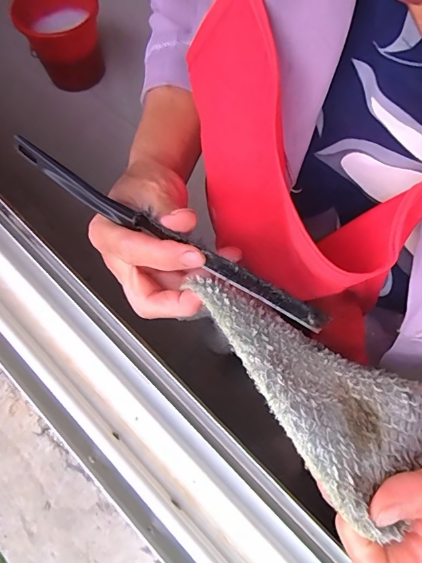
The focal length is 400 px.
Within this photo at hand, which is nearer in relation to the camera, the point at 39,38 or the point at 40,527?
the point at 40,527

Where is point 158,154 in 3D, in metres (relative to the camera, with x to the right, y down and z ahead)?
(-0.040, -0.097, 0.310)

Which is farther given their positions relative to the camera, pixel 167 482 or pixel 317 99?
pixel 167 482

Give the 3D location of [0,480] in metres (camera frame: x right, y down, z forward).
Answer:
(-0.144, 0.136, 0.275)

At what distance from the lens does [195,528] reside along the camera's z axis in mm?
255

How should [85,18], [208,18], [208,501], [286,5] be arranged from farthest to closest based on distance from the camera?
[85,18] > [208,501] > [208,18] > [286,5]

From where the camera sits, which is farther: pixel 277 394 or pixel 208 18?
pixel 208 18

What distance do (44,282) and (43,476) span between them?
0.139m

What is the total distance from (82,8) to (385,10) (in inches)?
62.85

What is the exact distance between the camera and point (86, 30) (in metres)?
1.471

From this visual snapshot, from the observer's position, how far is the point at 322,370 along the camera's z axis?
0.710ft

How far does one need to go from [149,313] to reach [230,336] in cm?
6.0

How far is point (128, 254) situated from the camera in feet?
0.762

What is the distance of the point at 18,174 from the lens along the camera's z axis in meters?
1.777

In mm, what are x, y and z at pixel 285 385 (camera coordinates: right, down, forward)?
(37, 52, 203)

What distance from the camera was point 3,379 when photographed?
0.958ft

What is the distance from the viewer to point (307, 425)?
0.628ft

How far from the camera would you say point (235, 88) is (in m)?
0.249

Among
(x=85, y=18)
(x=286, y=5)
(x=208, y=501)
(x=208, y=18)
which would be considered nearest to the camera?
(x=286, y=5)

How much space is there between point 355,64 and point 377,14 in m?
0.027

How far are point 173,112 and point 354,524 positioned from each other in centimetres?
30.8

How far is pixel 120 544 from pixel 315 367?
0.170 meters

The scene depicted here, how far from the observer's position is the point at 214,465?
27.1cm
